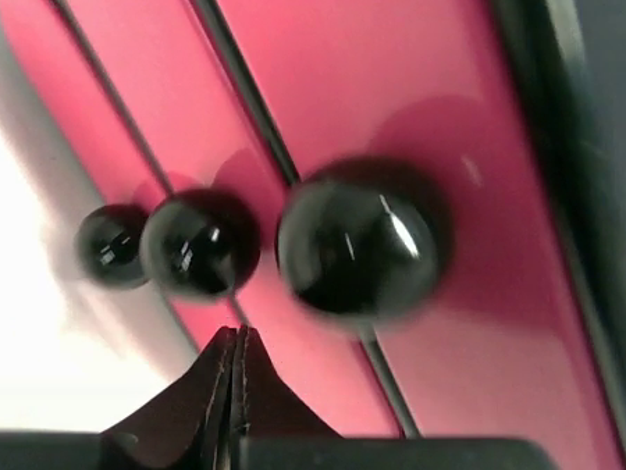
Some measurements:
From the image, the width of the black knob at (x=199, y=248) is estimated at 1.2 inches.
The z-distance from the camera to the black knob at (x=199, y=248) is 5.3 inches.
